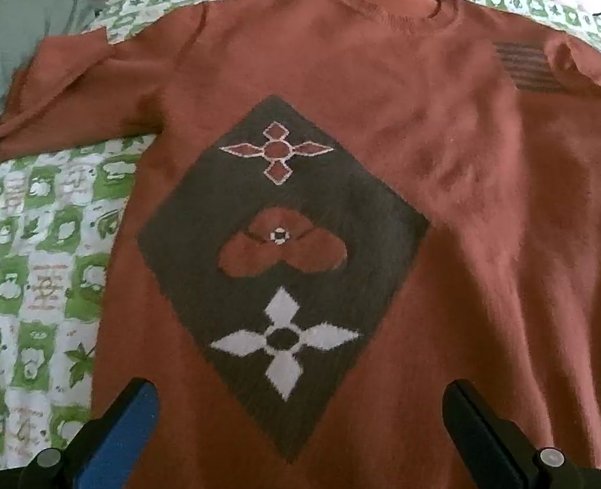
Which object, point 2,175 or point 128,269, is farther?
point 2,175

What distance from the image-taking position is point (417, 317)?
6.89 inches

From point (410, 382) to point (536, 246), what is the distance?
0.133m

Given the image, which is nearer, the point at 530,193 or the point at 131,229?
the point at 131,229

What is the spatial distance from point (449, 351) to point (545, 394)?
2.56 inches

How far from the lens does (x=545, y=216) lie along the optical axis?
0.711 ft

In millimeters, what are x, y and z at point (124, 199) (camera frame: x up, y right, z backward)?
(34, -124, -233)

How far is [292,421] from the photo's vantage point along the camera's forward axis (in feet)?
0.484

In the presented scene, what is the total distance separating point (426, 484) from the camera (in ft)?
0.420

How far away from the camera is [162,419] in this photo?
0.147 m

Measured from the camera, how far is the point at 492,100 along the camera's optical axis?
11.12 inches

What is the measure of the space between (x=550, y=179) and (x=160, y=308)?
29.3cm

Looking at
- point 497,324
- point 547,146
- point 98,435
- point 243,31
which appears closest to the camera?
point 98,435

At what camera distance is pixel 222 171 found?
0.229 meters

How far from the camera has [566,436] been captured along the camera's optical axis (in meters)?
0.134

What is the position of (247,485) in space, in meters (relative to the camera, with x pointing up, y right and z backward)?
(-0.105, -0.024, -0.131)

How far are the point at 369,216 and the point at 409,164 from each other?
0.189ft
